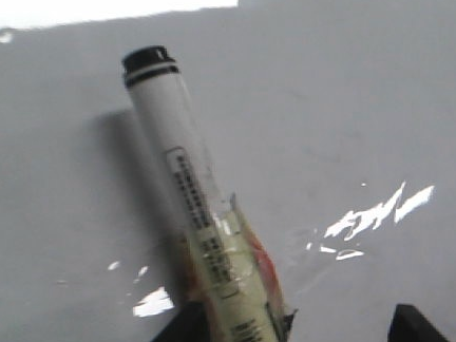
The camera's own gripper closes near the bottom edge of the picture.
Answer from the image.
Break down the path from the hand to the marker pen at x=223, y=258 into its three gripper-frame parts. Give it in cm. Roughly is fine.

2 cm left, 0 cm up and 3 cm forward to get there.

